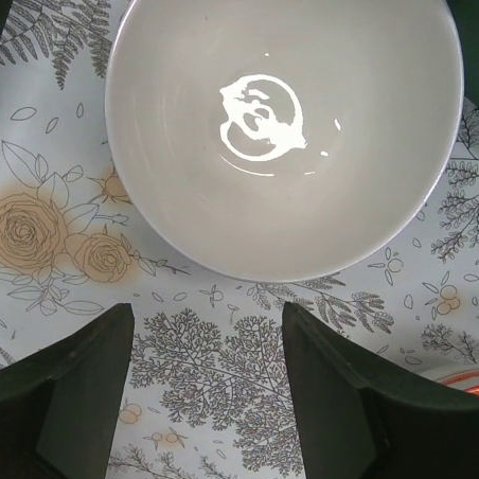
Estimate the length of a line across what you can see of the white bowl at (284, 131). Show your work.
Real size ≈ 11.6 cm
Opposite edges: (109, 140), (454, 140)
Size in the image = 454 - 109 = 345 px
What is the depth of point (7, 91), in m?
0.188
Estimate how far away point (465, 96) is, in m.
0.195
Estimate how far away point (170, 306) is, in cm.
22.5
